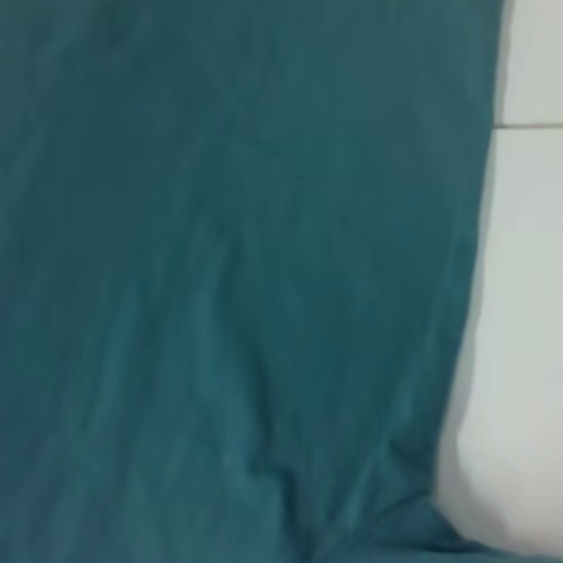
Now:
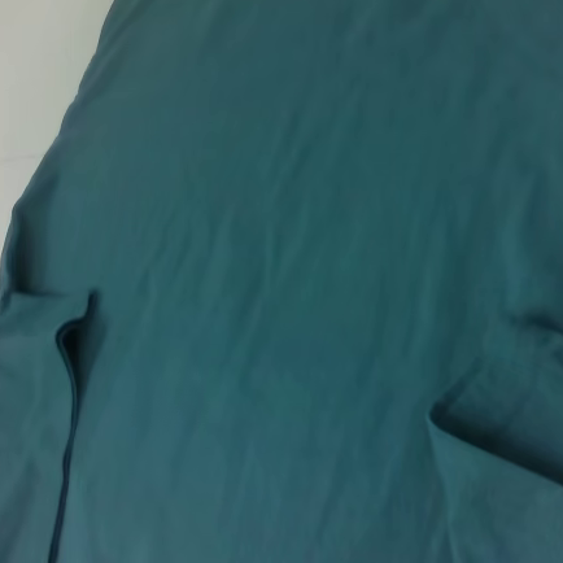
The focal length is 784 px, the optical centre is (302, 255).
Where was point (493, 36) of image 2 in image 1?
[203, 87]
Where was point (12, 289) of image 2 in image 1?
out of view
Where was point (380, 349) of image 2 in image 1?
[54, 422]
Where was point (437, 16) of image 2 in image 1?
[147, 53]
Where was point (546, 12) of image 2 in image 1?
[256, 72]
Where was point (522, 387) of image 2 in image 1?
[203, 471]
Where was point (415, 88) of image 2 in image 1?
[118, 128]
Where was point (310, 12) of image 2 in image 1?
[6, 20]
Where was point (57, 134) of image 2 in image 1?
out of view
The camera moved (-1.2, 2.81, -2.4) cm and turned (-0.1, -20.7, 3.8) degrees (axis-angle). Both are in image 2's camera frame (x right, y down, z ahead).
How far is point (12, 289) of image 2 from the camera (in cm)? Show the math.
In image 1: out of view, so can't triangulate
Depth: about 57.4 cm
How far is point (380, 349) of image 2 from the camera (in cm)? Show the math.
In image 1: (54, 422)
Lens distortion: small
With the camera's turn undone = (54, 422) rotated by (0.1, 20.7, -3.8) degrees = (356, 420)
Shift in y = 420 - 349 = 71 px
Pixels from centre = 420 - 255 = 165 px
Depth = (focal length * move down - pixels from centre * move ahead) / shift = (784 * 2.81 - 165 * (-2.4)) / 71 = (2203.04 - (-396)) / 71 = 2599.04 / 71 = 36.6 cm
